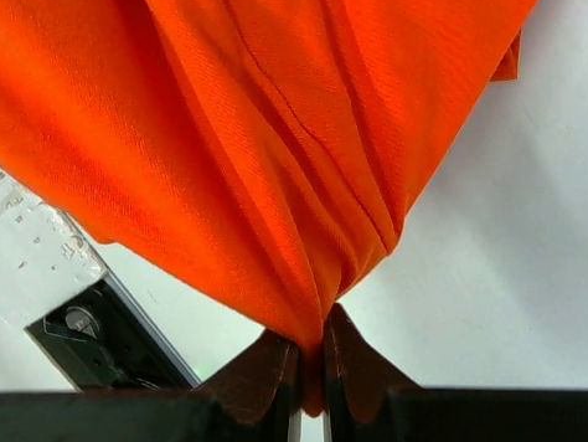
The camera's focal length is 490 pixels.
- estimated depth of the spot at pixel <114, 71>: 4.4 inches
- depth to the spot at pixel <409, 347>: 10.3 inches
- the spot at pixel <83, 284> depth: 13.1 inches
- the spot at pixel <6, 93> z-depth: 4.5 inches
